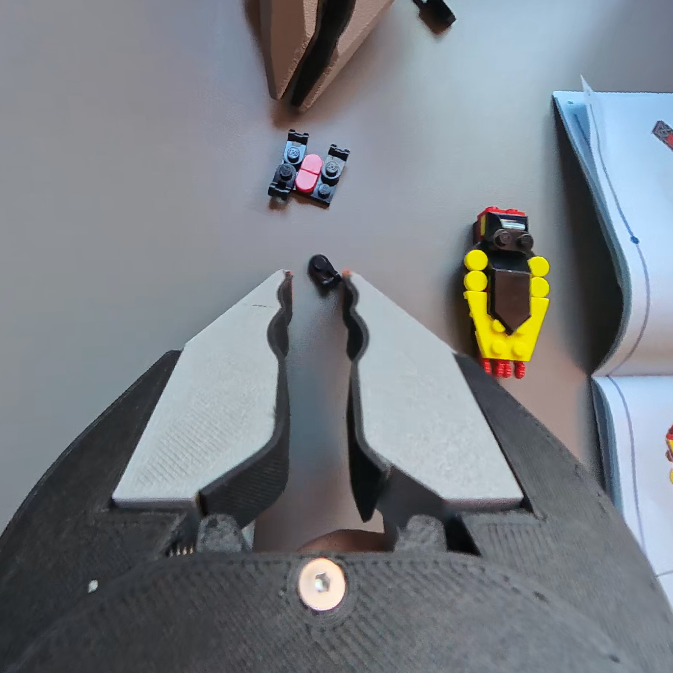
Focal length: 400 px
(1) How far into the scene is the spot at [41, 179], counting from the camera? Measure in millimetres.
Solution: Roughly 145 millimeters.
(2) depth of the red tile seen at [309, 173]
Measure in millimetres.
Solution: Roughly 151 millimeters.
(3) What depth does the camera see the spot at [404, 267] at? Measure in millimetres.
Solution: Roughly 159 millimeters.
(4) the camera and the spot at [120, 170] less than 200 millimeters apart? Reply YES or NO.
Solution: YES.
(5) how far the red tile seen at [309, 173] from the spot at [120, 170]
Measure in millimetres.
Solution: Roughly 75 millimeters.
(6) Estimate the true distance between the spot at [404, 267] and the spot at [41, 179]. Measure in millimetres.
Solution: Roughly 146 millimeters.
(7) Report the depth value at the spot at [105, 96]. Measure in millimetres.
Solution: Roughly 151 millimeters.
